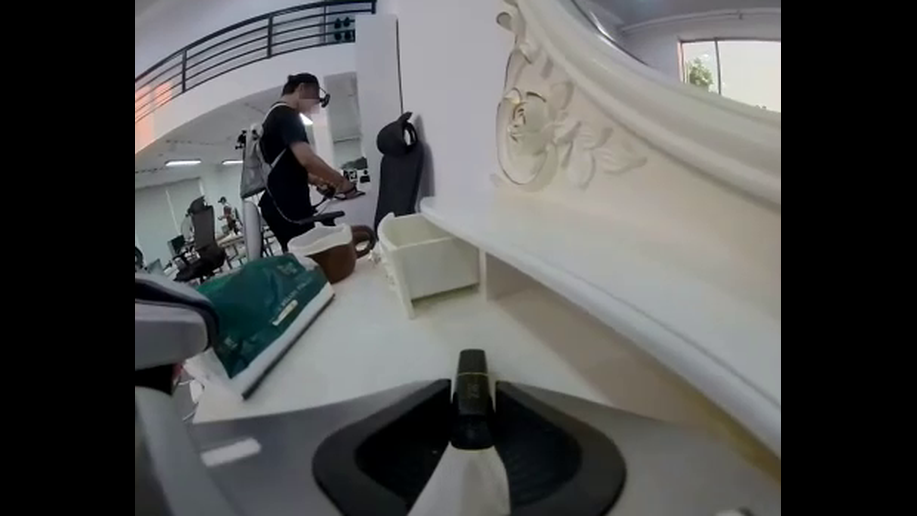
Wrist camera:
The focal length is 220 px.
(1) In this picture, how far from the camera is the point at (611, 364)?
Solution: 13.7 cm
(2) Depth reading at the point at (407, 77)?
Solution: 96.7 cm
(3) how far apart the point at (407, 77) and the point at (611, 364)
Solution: 135.3 cm
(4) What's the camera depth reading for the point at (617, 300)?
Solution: 7.7 cm
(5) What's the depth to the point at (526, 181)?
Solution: 27.6 cm
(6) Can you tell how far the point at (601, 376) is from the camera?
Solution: 13.0 cm
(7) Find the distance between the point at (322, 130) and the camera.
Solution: 273.6 cm
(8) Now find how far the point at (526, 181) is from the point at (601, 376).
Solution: 23.7 cm
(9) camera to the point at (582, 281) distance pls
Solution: 9.4 cm
